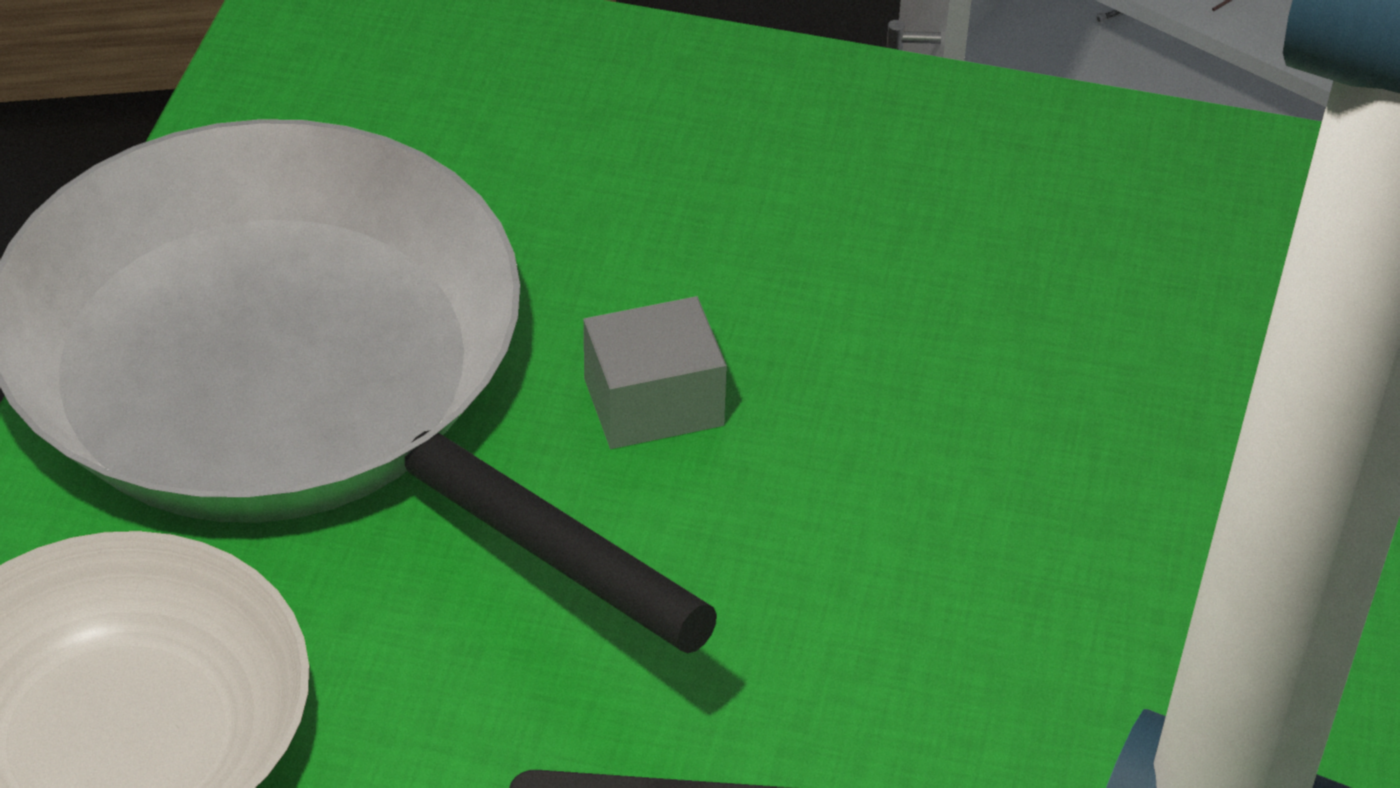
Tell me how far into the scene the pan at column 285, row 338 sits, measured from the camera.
1.32 m
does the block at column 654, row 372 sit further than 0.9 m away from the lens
Yes
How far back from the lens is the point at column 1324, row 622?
0.82 m
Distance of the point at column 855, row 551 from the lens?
1.24 m
